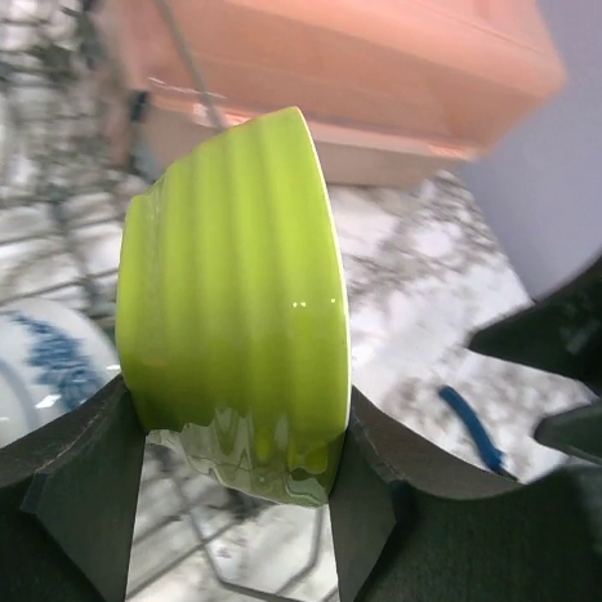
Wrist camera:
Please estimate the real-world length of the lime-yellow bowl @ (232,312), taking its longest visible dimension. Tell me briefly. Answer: Approximately 8.9 cm.
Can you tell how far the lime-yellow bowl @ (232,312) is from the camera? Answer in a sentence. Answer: The depth is 10.6 cm.
